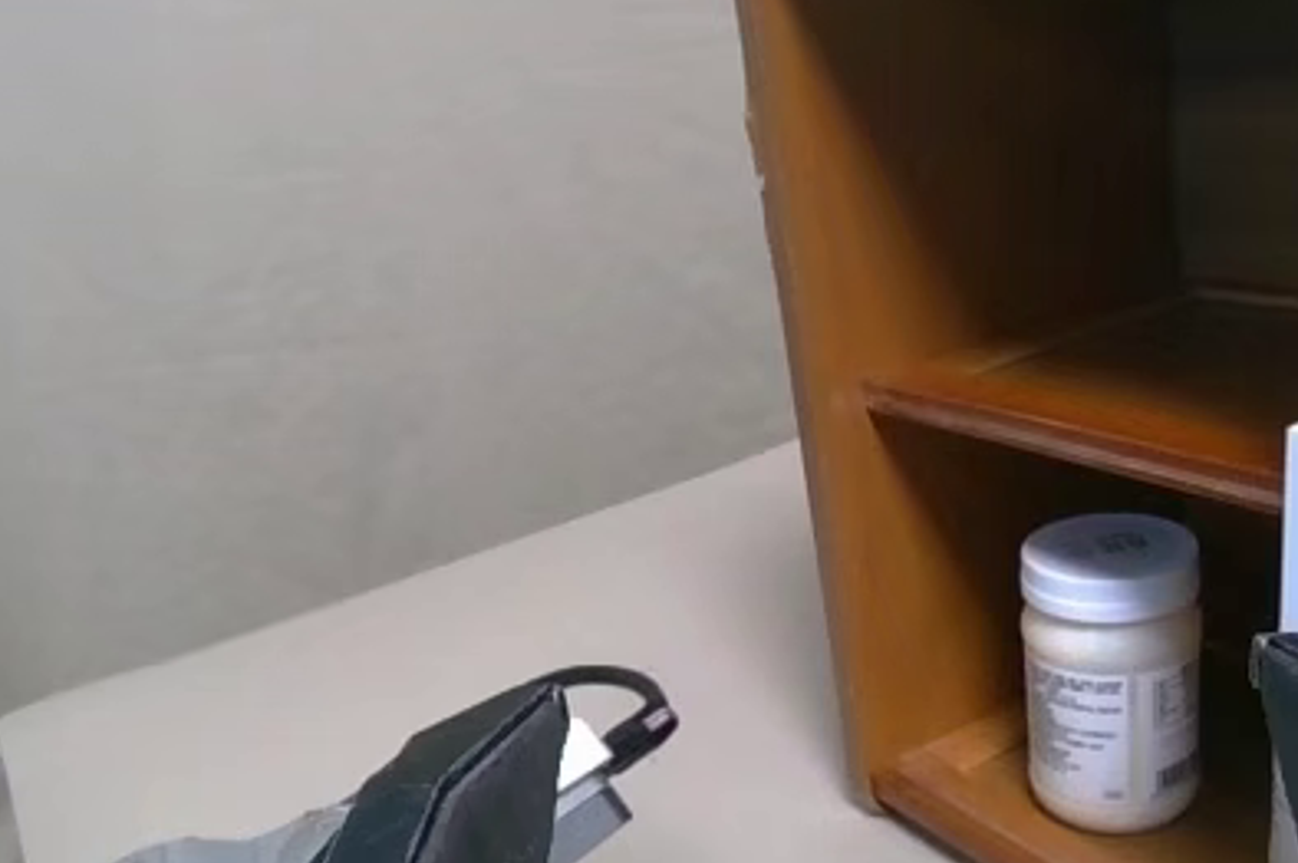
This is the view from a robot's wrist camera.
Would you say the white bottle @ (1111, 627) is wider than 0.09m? no
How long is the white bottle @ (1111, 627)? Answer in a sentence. My estimate is 0.111m.
